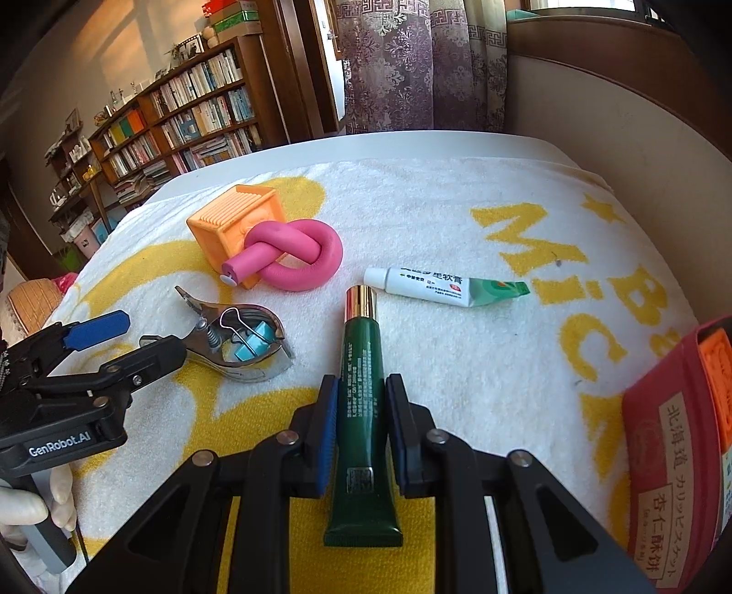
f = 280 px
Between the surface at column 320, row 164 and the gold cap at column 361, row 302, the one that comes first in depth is the gold cap at column 361, row 302.
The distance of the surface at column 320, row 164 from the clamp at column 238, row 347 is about 26.3 centimetres.
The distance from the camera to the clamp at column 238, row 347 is 13.5 centimetres.
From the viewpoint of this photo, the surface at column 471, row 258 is 17.1 centimetres away.
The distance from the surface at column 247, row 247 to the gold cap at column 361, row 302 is 8.0 centimetres.
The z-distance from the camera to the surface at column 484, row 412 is 11.1 centimetres.
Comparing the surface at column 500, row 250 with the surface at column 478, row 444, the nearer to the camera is the surface at column 478, row 444.
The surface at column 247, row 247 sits 16.1 centimetres from the camera.
